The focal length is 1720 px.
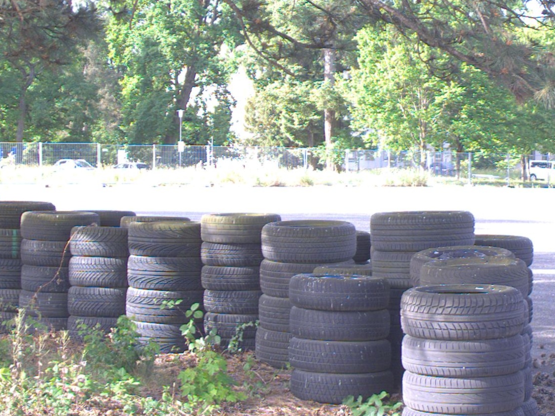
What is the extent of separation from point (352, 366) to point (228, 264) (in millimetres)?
2424

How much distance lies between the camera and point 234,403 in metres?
9.90

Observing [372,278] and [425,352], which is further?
[372,278]

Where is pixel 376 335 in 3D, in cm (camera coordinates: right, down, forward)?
(58, 74, 1008)

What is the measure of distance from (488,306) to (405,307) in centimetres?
204

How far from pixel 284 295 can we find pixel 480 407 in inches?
134

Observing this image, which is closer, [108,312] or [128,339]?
[128,339]

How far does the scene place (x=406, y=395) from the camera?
34.4 ft

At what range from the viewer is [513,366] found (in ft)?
27.8

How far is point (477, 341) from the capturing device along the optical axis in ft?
27.8

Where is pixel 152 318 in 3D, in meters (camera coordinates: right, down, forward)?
(-0.91, 0.79, 12.56)

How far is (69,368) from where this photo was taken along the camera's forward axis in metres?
10.8

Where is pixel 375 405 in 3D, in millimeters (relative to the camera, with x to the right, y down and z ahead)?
(574, 1146, 10078)

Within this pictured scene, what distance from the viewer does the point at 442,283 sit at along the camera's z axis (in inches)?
363

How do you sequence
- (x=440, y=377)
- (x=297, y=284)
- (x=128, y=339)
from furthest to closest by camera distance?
(x=297, y=284) → (x=128, y=339) → (x=440, y=377)

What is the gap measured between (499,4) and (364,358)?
2236 mm

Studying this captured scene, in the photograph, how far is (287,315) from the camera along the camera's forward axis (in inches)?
463

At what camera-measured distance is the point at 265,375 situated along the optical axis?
1051cm

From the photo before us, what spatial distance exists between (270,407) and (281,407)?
71 millimetres

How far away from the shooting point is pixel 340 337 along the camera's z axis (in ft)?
33.0

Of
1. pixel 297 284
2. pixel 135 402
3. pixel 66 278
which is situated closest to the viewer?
pixel 135 402

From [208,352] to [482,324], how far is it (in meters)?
4.01

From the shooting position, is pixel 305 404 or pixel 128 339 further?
pixel 128 339
